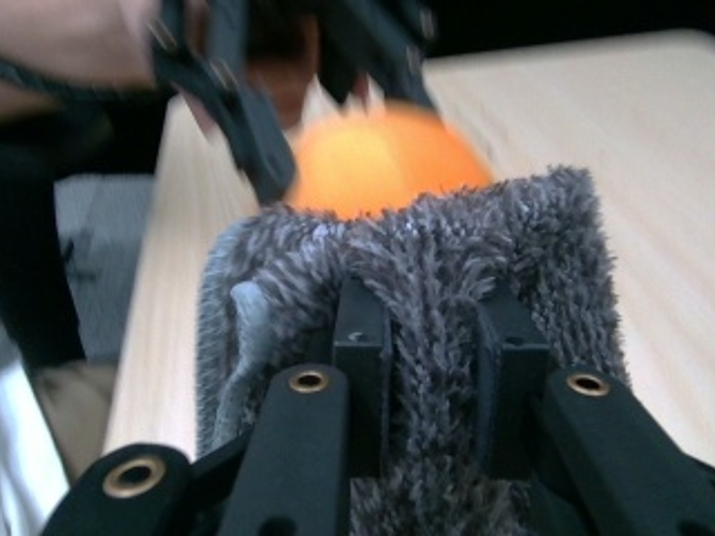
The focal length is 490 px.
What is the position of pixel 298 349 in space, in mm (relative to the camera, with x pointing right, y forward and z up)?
(-10, 86, -14)

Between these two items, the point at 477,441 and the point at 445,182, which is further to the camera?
the point at 445,182

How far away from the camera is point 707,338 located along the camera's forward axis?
24.2cm

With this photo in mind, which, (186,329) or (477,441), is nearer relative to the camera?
(477,441)

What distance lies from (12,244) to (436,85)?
0.417m

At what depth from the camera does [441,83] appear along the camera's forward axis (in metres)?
0.496

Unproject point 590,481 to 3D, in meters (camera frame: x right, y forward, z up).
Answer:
(0.026, 0.053, -0.024)

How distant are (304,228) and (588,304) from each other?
0.055 metres

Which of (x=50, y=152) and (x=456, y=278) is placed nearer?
(x=456, y=278)

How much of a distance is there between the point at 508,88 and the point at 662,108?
0.461ft

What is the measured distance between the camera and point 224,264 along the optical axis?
9.3 centimetres

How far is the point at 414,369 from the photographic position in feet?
0.261

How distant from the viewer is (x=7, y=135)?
0.335 meters

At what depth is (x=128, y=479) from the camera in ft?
0.195

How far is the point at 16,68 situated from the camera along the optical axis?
294 millimetres

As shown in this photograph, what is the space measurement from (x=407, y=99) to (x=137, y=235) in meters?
1.434

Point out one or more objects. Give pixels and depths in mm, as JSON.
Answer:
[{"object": "orange plush", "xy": [383, 161], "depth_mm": 126}]

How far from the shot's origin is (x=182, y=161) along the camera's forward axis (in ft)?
1.331
